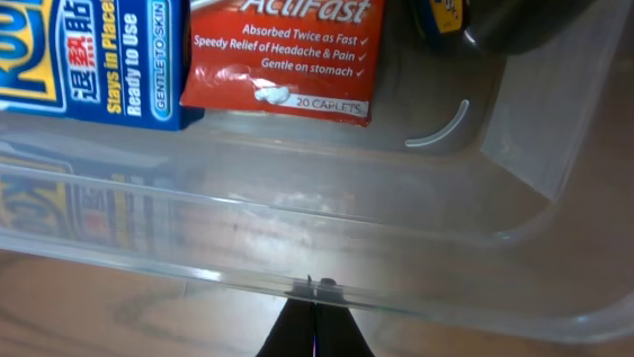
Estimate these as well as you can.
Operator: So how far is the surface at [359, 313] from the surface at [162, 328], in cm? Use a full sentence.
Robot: The direct distance between the surface at [359, 313] and the surface at [162, 328] works out to 11.6 cm.
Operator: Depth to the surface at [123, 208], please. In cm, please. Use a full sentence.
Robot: In this image, the depth of the surface at [123, 208] is roughly 19.0 cm.
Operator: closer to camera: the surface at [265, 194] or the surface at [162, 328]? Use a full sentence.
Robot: Checking the surface at [265, 194] against the surface at [162, 328], the one with less depth is the surface at [265, 194].
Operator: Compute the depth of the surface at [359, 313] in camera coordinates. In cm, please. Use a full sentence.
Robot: The image puts the surface at [359, 313] at a depth of 19.1 cm.
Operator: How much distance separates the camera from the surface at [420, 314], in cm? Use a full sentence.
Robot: Along the camera's viewing axis, the surface at [420, 314] is 18.8 cm out.
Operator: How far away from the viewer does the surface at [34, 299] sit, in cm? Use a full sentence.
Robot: The estimated depth of the surface at [34, 299] from the camera is 21.7 cm.
